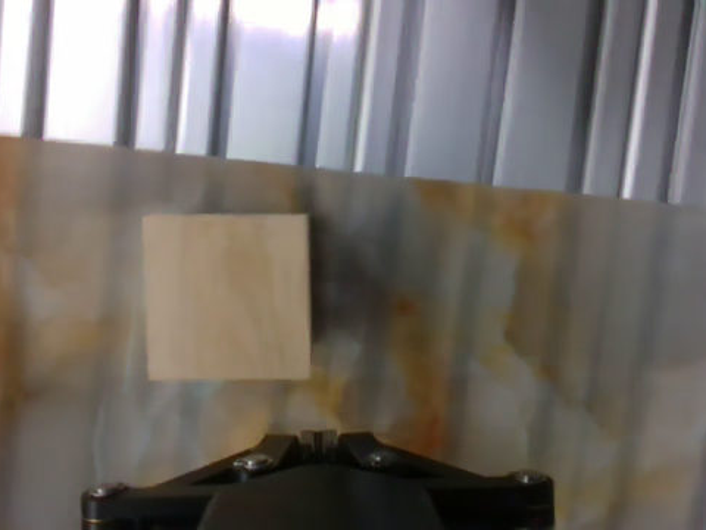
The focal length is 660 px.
Operator: Point to a cube.
Robot: (228, 299)
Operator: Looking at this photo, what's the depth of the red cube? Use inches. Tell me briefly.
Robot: I can't spot any red cube.
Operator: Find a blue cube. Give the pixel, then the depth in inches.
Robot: I can't answer that: there isn't a blue cube in the photo.
